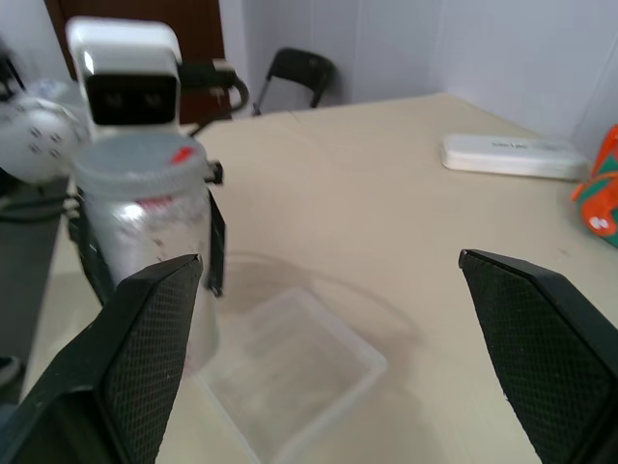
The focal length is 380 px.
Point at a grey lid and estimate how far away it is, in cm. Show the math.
Position in the image: (140, 164)
Opposite edges: (75, 176), (205, 155)
Apparent size = sqrt((205 - 75)**2 + (176 - 155)**2) = 132 px
Physical size ~ 4.9 cm
Distance from the camera = focal length * physical size / apparent size = 380 * 4.9 / 132 = 14.1 cm
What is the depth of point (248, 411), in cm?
27.4
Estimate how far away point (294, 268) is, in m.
0.395
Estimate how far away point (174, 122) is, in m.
0.205
